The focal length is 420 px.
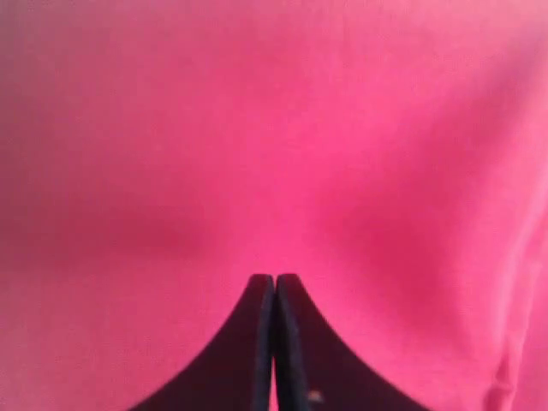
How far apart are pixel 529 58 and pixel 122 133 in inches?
6.08

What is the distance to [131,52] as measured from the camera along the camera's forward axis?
0.18 meters

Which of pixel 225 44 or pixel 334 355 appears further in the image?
pixel 225 44

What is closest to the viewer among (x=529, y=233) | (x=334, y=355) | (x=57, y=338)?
(x=334, y=355)

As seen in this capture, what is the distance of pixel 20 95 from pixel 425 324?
190 mm

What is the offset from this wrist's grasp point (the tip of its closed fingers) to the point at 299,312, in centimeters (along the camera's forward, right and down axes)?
(-2.8, 0.6, -0.5)

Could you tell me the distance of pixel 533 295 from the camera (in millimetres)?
144

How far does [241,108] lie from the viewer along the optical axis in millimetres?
168

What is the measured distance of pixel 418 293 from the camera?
0.492 ft

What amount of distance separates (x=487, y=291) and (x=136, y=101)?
0.499 feet

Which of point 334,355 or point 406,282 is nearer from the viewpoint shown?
point 334,355

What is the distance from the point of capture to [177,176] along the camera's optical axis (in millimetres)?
171

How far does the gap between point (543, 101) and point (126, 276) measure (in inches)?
6.56

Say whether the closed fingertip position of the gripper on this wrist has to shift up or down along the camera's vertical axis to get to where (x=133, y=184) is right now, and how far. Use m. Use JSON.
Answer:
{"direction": "up", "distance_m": 0.034}

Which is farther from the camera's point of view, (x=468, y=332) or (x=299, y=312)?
(x=468, y=332)

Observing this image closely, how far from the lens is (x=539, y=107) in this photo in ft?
0.47

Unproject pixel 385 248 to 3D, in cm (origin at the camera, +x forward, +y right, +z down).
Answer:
(15.2, 4.1, 2.1)

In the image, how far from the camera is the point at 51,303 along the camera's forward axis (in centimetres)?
18.1

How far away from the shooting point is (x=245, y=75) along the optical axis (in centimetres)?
16.8

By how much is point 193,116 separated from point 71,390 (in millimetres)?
123

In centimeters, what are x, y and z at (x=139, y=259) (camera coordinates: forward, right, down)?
(17.2, -5.4, 2.8)

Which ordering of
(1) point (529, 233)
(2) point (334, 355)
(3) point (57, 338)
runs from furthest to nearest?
1. (3) point (57, 338)
2. (1) point (529, 233)
3. (2) point (334, 355)

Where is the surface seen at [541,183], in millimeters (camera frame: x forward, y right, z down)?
(142, 89, -2)

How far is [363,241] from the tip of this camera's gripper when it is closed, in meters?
0.05

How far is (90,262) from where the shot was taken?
0.583 feet

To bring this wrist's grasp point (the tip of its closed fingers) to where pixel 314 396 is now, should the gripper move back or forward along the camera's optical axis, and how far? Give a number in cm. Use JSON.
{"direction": "back", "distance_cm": 5.7}
